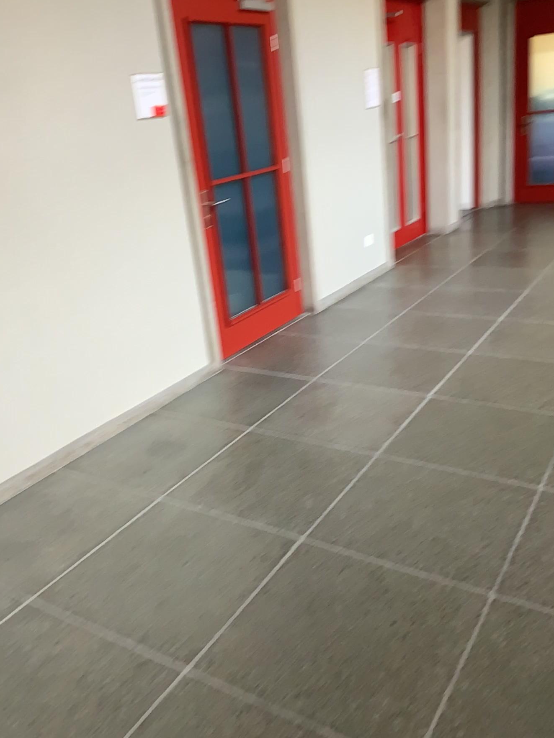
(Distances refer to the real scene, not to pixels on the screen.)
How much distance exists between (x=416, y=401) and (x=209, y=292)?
143cm

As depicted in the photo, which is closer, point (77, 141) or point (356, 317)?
point (77, 141)

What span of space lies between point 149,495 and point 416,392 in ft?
5.07

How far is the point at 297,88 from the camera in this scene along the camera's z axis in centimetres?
462

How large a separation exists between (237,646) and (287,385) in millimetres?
1986

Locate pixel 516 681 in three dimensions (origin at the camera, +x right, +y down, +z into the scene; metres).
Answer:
(0.64, 0.84, 1.81)

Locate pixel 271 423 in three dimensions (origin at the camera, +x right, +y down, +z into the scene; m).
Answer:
(-0.03, 0.28, 3.43)

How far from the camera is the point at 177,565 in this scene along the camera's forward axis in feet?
7.92

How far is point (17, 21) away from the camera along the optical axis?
279 cm

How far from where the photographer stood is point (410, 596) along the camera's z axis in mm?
2147

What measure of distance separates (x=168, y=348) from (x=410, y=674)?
2.42 metres

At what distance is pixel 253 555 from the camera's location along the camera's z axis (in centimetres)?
243

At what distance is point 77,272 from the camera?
3.20 meters

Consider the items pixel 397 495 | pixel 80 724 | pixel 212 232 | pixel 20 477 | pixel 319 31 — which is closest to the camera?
pixel 80 724

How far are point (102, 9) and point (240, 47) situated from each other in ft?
4.20

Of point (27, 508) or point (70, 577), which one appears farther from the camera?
point (27, 508)

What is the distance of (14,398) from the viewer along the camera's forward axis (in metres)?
2.98

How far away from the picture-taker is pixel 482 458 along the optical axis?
114 inches

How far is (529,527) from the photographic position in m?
2.42

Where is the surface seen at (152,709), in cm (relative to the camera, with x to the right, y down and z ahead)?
(-34, 92, 183)

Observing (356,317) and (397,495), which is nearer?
(397,495)

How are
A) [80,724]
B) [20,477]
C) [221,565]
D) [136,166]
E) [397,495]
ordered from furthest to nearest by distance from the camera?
1. [136,166]
2. [20,477]
3. [397,495]
4. [221,565]
5. [80,724]

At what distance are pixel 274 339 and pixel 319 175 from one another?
1312 millimetres
